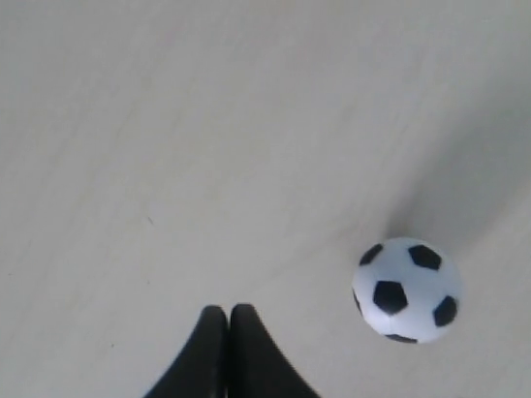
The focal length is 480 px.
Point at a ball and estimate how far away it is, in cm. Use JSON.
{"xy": [406, 285], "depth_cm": 15.2}
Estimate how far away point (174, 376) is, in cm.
8.3
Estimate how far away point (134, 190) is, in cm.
18.7
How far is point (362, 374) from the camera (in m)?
0.193
